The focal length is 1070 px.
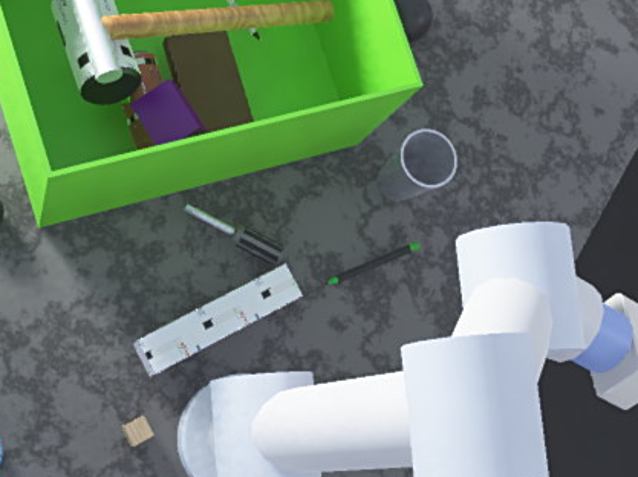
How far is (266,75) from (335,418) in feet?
1.721

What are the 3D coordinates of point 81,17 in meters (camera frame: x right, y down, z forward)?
(-0.240, -0.224, 1.091)

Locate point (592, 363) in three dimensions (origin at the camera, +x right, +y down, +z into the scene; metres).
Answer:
(0.264, 0.120, 1.033)

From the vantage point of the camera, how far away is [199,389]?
1.224 meters

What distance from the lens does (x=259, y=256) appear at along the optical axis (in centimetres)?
126.0

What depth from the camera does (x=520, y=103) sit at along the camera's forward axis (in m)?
1.421

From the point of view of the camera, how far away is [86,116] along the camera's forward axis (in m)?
1.248

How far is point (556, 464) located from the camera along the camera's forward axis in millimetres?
2312

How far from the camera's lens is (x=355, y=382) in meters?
0.961

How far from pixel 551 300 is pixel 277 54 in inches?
21.17

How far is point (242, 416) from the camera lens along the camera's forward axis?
3.450ft

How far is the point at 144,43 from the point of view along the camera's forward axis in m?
1.286

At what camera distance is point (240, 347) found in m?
1.247

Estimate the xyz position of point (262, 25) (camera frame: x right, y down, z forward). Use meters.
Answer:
(-0.063, -0.237, 1.195)
